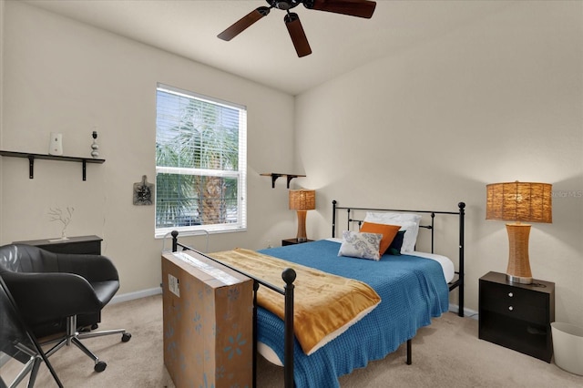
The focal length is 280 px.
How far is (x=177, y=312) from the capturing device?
1.60 metres

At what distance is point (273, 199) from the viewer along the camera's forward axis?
4.41 m

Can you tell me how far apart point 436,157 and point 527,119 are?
0.80m

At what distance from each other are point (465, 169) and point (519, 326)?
141cm

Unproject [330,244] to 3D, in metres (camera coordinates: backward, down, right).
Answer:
(-3.24, 0.58, 0.45)

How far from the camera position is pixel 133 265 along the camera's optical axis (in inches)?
122

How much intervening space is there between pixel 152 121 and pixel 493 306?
3777mm

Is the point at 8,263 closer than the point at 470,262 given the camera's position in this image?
Yes

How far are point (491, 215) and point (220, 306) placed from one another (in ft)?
7.20

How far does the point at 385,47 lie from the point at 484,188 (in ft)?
6.11

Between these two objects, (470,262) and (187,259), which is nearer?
(187,259)

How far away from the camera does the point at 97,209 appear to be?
9.47 feet

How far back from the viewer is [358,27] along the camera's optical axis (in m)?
2.83

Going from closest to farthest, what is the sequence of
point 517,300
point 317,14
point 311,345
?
point 311,345 → point 517,300 → point 317,14

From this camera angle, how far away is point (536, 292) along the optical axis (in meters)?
2.05

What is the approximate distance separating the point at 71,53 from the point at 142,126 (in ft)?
2.88

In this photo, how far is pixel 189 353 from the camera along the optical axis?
57.1 inches

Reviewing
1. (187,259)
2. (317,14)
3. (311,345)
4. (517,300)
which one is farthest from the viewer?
(317,14)

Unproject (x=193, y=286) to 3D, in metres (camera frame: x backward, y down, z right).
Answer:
(-1.38, 0.45, -0.48)

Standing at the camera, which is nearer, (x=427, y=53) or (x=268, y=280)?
(x=268, y=280)

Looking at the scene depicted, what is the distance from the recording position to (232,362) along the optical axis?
1223 millimetres

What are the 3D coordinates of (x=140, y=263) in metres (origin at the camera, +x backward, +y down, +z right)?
(-3.15, 0.78, -1.69)

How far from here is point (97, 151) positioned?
2877mm
